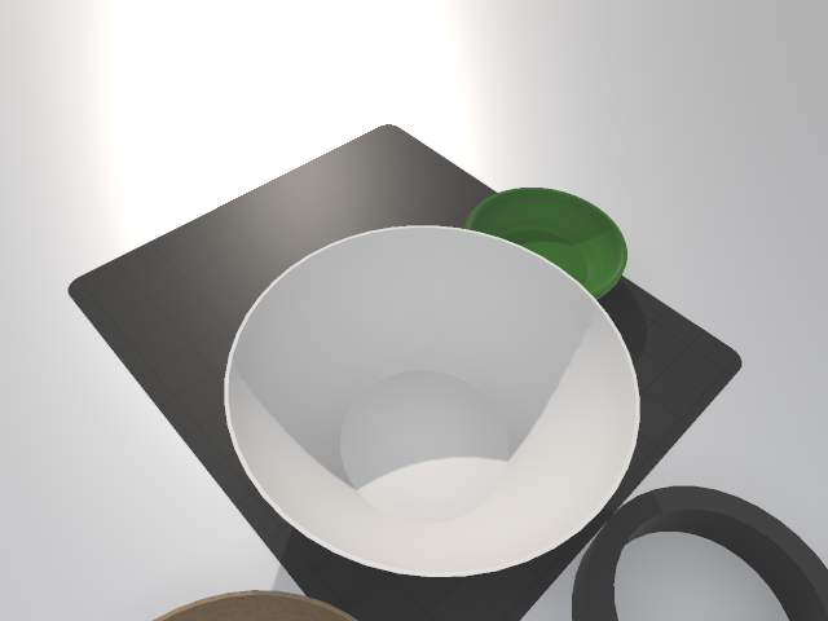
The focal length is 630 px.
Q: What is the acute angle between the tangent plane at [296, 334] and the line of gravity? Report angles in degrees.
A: 31
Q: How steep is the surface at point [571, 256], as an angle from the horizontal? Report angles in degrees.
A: 0
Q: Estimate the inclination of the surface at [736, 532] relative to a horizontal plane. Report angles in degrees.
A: 90
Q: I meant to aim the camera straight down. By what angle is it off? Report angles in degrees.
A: 40
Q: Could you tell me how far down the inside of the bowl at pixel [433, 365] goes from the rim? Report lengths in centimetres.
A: 6.0
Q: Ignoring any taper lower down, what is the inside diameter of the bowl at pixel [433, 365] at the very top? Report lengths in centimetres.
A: 15.1
